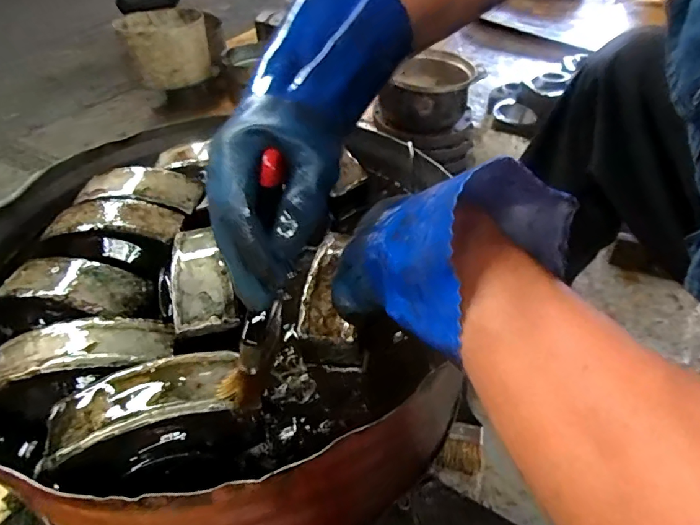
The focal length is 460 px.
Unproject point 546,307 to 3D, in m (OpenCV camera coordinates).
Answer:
(0.081, 0.018, 0.191)

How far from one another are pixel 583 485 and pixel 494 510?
0.587 metres

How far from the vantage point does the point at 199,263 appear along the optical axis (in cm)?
48.2

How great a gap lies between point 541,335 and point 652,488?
0.202 feet

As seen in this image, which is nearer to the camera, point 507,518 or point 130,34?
point 507,518

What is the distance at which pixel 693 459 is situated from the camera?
13.2cm

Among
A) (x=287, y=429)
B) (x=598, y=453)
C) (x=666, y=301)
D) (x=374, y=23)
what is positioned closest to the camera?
(x=598, y=453)

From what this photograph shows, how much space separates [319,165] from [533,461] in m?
0.202

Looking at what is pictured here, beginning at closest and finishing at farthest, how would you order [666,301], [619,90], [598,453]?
[598,453] < [619,90] < [666,301]

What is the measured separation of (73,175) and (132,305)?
0.960 ft

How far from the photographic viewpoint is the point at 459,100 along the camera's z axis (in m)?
1.124

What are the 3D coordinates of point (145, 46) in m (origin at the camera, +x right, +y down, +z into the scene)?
(-0.645, -0.682, 1.454)

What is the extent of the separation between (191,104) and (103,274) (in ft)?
4.638

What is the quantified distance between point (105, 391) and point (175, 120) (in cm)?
152.8

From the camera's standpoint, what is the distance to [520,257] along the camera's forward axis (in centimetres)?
21.1

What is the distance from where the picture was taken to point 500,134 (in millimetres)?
1384

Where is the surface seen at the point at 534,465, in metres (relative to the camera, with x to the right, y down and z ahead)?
(0.065, 0.072, 0.164)

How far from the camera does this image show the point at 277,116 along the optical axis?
0.284m

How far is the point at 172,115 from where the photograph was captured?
65.87 inches

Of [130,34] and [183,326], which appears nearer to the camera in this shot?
[183,326]

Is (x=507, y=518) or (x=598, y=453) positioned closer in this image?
(x=598, y=453)

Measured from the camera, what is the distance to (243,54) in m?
1.753

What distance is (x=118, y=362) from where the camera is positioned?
39.8cm
